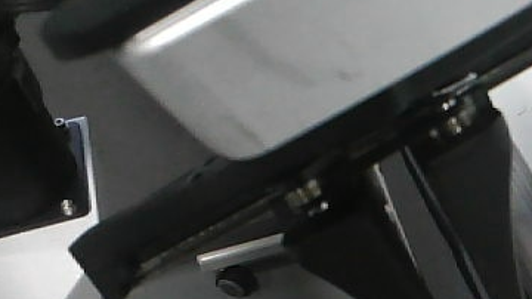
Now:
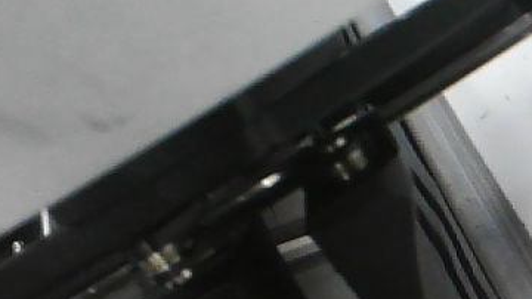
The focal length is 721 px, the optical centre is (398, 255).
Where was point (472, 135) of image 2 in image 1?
[509, 129]
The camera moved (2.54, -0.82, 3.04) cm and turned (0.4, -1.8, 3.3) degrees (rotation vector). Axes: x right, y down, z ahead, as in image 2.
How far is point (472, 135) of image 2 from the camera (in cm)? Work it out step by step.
Same point in image 1: (509, 129)
Lens distortion: small
Without the rotation = (509, 129) rotated by (-0.4, 1.8, -3.3) degrees = (525, 127)
Disparity in x = 525 - 472 = 53 px
Pixels from centre = 525 - 398 = 127 px
Depth = (focal length · move right - pixels from centre · move ahead) / disparity = (721 · 2.54 - 127 · 3.04) / 53 = (1831.34 - 386.08) / 53 = 1445.26 / 53 = 27.3 cm
